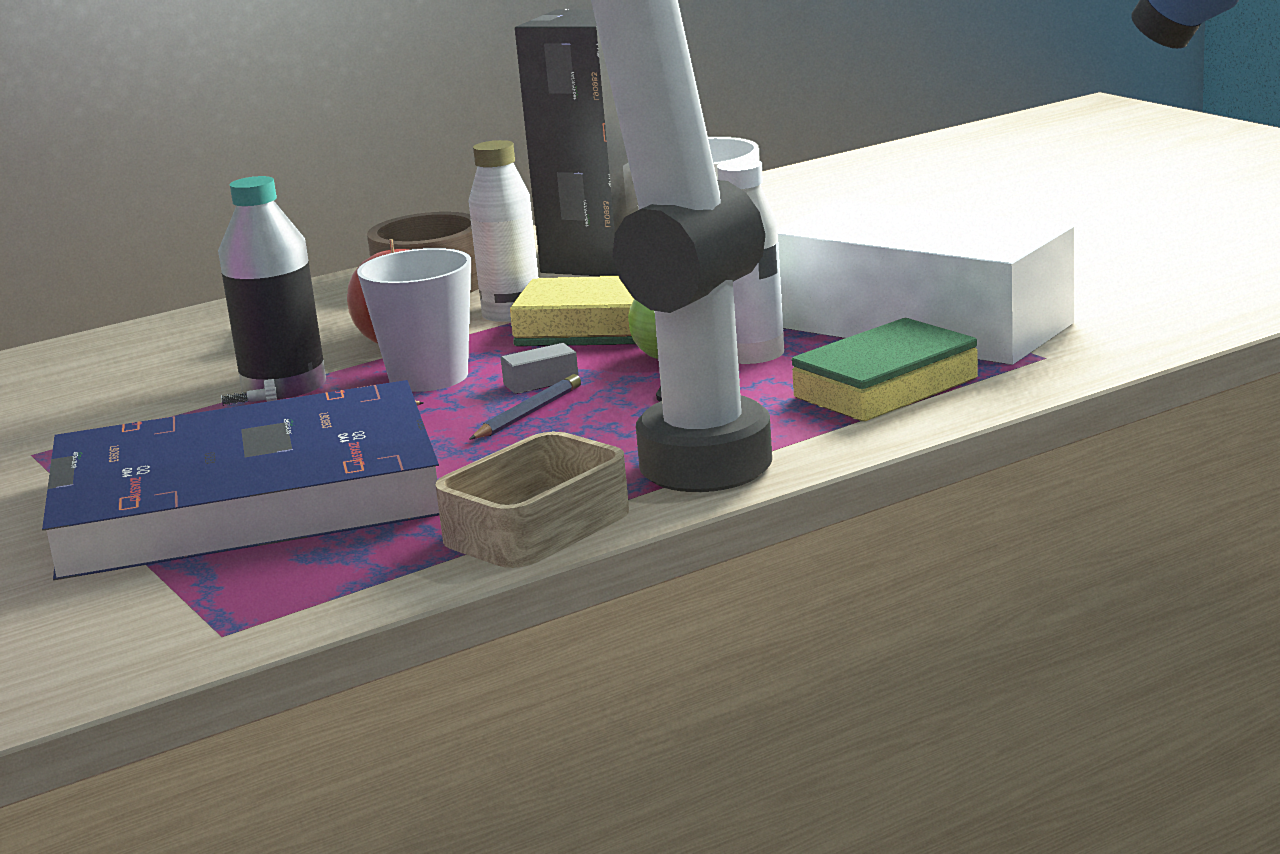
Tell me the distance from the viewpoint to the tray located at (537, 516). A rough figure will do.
1.1 m
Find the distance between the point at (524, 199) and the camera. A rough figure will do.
1.4 m
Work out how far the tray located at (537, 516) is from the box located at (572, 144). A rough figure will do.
0.5 m
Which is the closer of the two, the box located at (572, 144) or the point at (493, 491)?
the point at (493, 491)
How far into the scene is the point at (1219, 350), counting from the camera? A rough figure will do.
1.3 m
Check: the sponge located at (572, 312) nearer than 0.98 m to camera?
no
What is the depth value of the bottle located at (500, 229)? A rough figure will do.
1.4 m
